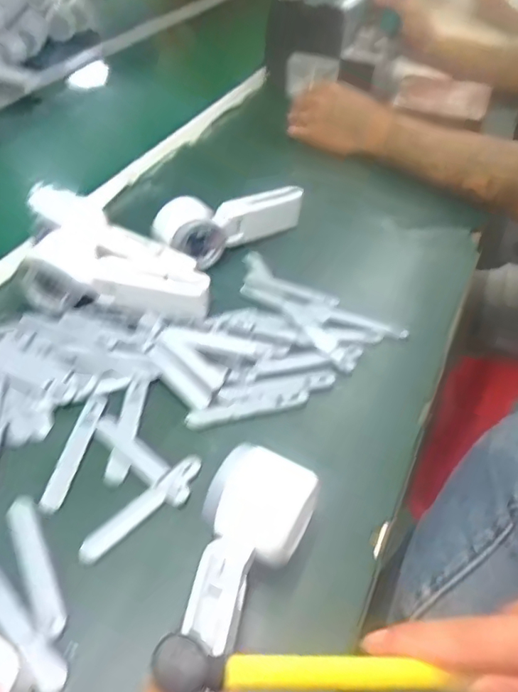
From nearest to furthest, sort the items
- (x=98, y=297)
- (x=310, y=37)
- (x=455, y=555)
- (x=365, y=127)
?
(x=455, y=555) → (x=98, y=297) → (x=365, y=127) → (x=310, y=37)

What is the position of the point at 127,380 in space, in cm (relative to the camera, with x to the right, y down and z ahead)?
(-10.5, 2.8, 44.5)

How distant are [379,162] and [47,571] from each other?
603mm

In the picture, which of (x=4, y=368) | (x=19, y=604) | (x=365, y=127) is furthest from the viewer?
(x=365, y=127)

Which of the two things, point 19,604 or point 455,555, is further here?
point 455,555

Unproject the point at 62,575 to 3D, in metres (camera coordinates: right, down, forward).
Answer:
(-0.120, 0.140, 0.344)

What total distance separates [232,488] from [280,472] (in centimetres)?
3.1

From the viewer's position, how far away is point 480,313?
770 mm

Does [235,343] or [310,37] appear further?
[310,37]

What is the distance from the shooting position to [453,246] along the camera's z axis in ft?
2.021

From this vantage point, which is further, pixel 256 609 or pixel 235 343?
pixel 235 343

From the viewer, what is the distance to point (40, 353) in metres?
0.461

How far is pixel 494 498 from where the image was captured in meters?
0.408

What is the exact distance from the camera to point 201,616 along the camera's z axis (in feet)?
0.943

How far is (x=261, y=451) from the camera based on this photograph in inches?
13.70

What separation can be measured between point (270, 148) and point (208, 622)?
0.732 m

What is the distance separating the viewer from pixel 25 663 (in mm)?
302

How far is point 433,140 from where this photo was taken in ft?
2.258

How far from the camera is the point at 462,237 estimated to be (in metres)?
0.614

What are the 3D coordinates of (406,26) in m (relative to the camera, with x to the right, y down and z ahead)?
(0.233, -0.506, 0.883)

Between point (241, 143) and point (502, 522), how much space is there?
0.666 meters

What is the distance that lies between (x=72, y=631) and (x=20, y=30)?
1067mm

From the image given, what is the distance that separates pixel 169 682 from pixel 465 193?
23.92 inches
